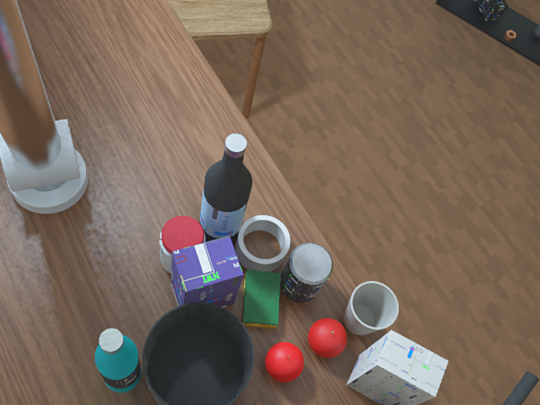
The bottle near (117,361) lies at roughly 83.0 centimeters from the camera.
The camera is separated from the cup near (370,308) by 109.7 centimeters.
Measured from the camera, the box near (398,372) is 88.6 centimeters away.
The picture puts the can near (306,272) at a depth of 99.9 centimeters.
